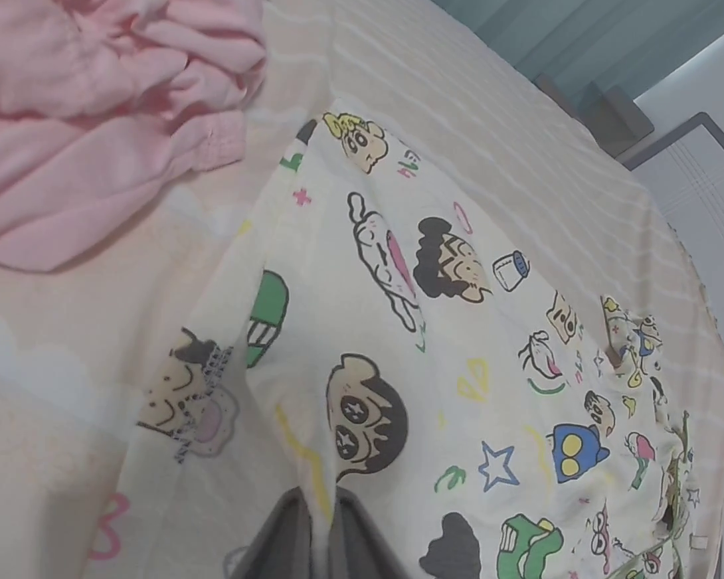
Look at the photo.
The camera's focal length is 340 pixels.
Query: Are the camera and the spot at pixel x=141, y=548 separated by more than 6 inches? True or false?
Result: False
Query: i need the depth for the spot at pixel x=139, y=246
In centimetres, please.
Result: Roughly 9.9 centimetres
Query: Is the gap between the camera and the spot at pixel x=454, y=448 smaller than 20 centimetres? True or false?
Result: True
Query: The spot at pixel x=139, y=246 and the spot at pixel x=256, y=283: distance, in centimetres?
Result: Roughly 4.1 centimetres
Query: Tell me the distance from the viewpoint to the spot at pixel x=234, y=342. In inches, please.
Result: Roughly 3.9 inches
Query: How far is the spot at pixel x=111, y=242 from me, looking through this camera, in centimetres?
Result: Roughly 9.4 centimetres
